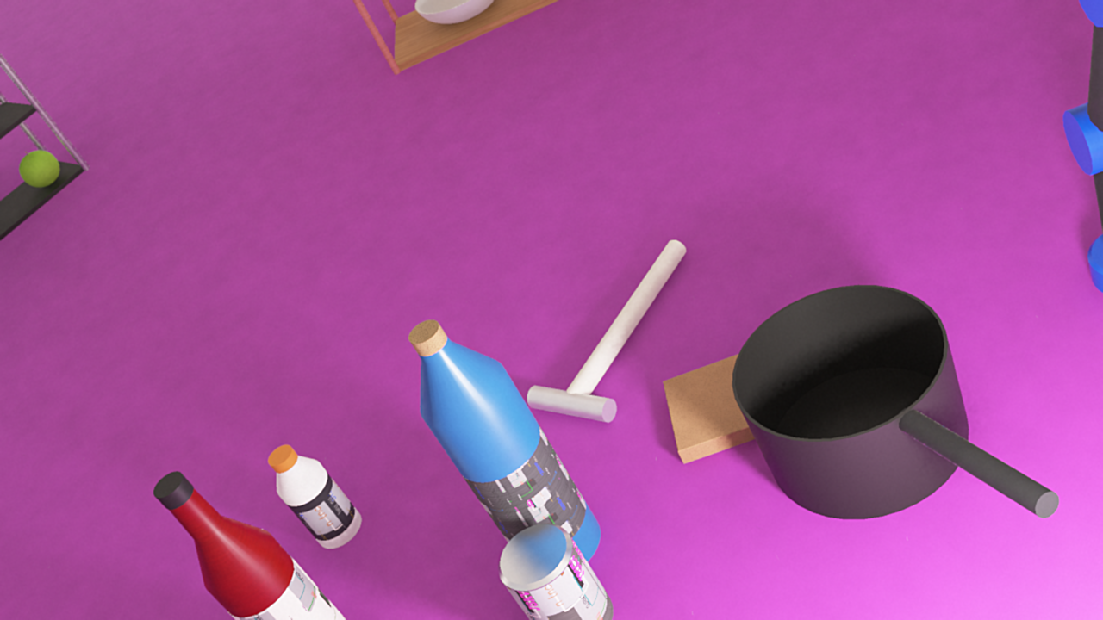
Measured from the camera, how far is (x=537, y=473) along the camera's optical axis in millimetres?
1122

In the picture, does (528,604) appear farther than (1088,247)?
No

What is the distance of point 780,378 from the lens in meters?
1.213

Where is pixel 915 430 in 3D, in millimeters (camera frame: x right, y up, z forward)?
(306, -102, 1004)

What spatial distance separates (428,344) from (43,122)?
7.567 ft

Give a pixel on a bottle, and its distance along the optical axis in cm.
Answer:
(496, 441), 108.2 cm

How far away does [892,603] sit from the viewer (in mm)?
1025

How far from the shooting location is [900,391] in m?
1.191

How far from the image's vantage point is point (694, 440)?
4.047 feet

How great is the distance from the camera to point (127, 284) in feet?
6.885

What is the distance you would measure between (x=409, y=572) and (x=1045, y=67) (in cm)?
98.9

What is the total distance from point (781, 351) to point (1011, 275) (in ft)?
0.878

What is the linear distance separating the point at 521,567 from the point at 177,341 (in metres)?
0.991

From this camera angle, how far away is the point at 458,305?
1.631 m

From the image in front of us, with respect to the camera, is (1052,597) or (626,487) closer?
(1052,597)

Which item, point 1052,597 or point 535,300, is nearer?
point 1052,597

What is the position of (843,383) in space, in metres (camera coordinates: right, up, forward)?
(0.301, -0.076, 1.231)

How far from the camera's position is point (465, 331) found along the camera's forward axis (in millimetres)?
1577

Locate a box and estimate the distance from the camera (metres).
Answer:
[706,411], 1.258 metres
